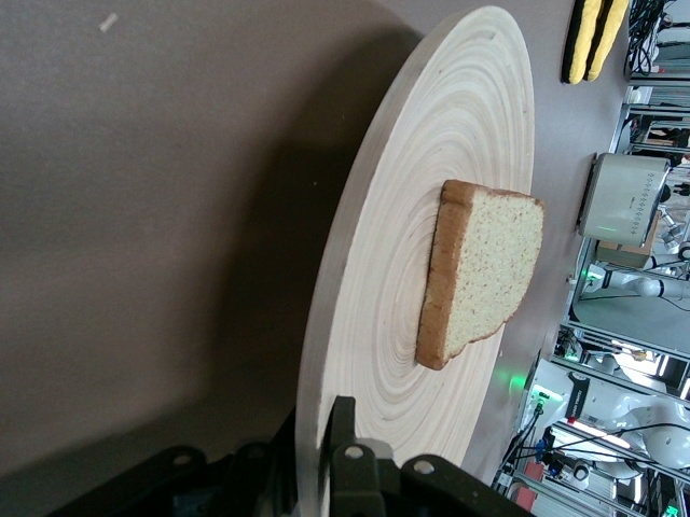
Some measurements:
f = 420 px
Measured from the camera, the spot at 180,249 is 12.2 cm away.
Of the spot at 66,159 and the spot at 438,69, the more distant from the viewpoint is the spot at 438,69.
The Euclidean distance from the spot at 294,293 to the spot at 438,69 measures 10.3 cm.
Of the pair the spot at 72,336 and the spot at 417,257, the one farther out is the spot at 417,257.
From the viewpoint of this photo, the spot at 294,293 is 17.4 cm away.
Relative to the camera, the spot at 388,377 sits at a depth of 22.3 cm.
